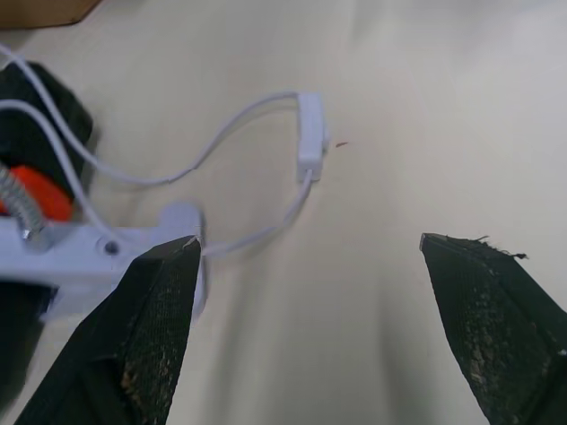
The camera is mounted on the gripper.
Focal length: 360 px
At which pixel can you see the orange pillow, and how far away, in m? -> I'd need a view that shows the orange pillow, and this one doesn't.
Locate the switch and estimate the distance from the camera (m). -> [309, 140], 0.210 m
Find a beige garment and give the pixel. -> I can't spot any beige garment.
